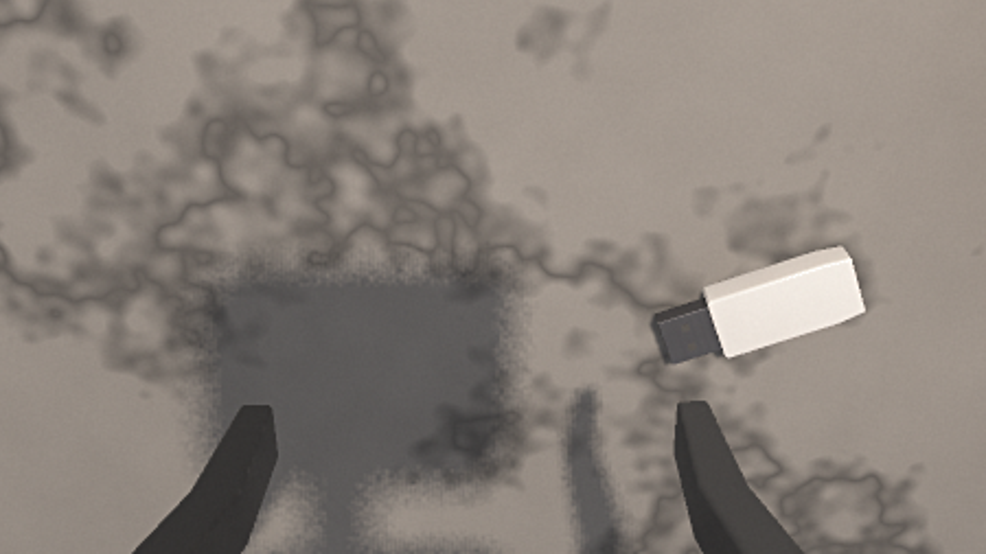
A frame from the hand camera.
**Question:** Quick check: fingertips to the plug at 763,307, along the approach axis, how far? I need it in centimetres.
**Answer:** ~6.3 cm

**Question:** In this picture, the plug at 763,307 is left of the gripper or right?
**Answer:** right

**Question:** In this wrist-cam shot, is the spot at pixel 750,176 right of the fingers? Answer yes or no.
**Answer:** yes

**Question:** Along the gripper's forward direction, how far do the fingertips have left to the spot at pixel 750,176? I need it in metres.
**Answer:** ~0.071 m

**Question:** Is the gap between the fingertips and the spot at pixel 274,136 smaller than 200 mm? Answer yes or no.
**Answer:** yes

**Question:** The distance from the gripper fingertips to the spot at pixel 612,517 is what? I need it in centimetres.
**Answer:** ~11.3 cm

